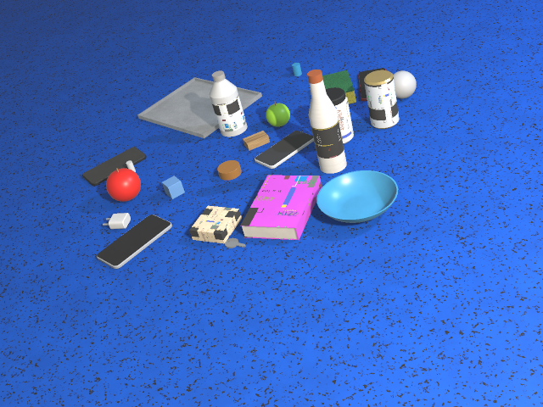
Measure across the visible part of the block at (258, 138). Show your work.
True span ≈ 6.0 cm
Opposite edges: (244, 145), (267, 135)
Span in pixels = √((267 − 244)² + (145 − 135)²) = 25 px
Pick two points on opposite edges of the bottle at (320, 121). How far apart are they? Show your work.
True span ≈ 5.7 cm
Opposite edges: (311, 123), (337, 118)
Span in pixels = √((337 − 311)² + (123 − 118)²) = 26 px
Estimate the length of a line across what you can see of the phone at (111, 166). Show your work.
True span ≈ 15.3 cm
Opposite edges: (87, 180), (141, 151)
Span in pixels = √((141 − 87)² + (180 − 151)²) = 61 px
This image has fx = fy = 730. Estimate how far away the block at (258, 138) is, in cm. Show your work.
Depth = focal length × true span / span in pixels = 730 × 6.0 / 25 = 175.2 cm
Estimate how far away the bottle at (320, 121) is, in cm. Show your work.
Depth = focal length × true span / span in pixels = 730 × 5.7 / 26 = 160.0 cm
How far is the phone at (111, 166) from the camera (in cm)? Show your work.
Depth = focal length × true span / span in pixels = 730 × 15.3 / 61 = 183.1 cm
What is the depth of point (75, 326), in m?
1.383
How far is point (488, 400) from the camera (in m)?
1.054
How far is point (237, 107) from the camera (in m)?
1.797
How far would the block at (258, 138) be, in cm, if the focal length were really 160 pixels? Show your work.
Depth = focal length × true span / span in pixels = 160 × 6.0 / 25 = 38.4 cm
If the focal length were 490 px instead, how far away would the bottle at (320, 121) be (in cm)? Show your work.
Depth = focal length × true span / span in pixels = 490 × 5.7 / 26 = 107.4 cm
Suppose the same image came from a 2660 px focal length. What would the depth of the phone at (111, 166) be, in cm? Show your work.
Depth = focal length × true span / span in pixels = 2660 × 15.3 / 61 = 667.2 cm
